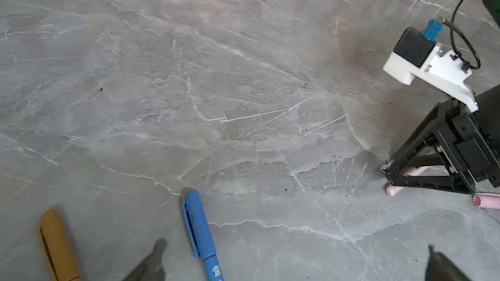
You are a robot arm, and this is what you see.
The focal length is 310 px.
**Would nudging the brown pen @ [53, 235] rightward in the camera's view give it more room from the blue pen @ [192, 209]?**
No

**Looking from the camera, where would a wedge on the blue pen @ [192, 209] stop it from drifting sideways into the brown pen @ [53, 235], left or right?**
Left

